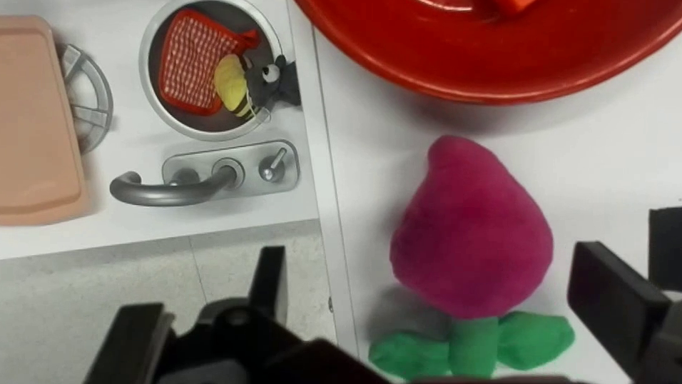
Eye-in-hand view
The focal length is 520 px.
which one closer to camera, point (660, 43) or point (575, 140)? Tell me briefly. Point (660, 43), I think.
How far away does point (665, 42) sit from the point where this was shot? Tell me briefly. Somewhere near 16.5 cm.
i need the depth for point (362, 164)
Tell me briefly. About 23.0 cm.
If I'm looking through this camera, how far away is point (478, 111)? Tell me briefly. Point (478, 111) sits about 22.5 cm away.
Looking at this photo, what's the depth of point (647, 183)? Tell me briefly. It's 22.7 cm away.
